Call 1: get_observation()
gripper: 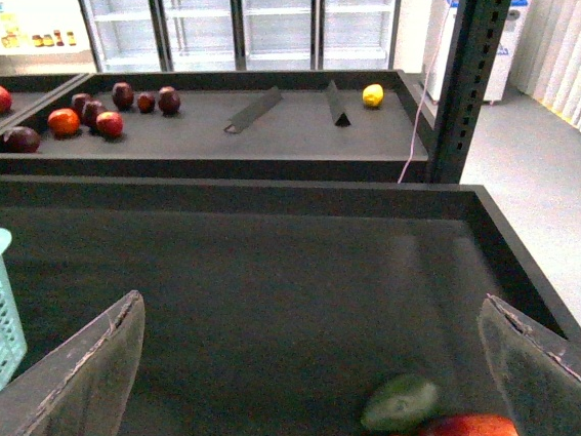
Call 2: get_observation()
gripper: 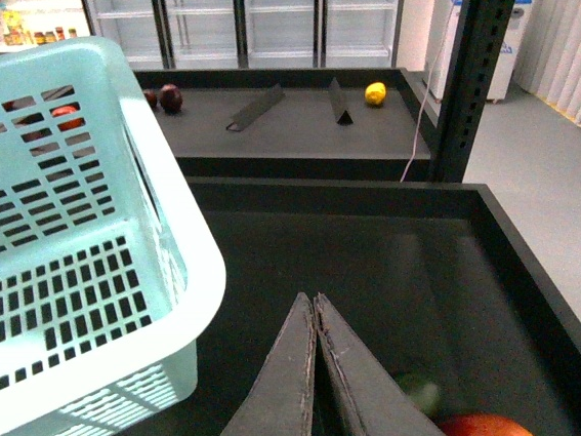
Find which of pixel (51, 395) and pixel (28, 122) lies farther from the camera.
Pixel (28, 122)

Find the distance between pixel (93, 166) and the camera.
15.6 inches

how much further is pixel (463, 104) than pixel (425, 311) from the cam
4.0 inches

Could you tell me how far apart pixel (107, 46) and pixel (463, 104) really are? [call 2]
24.9 inches

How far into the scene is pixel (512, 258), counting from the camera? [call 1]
26.3 inches

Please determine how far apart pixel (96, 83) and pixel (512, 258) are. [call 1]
59.3 inches

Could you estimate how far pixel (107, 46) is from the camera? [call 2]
12.6 inches

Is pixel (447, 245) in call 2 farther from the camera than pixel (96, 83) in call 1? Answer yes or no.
No

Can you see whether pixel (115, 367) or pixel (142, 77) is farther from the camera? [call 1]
Pixel (142, 77)

